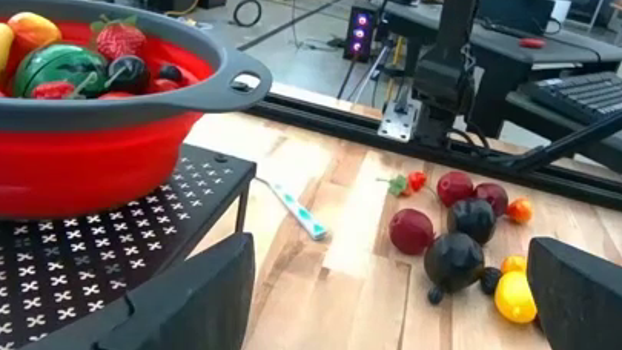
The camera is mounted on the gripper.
Distance of the surface at (28, 54) from the lens?

About 0.308 metres

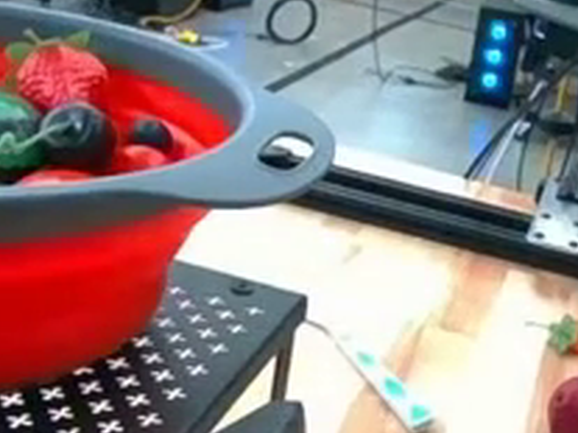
Distance of the surface at (146, 9) from the lens?

About 3.849 metres

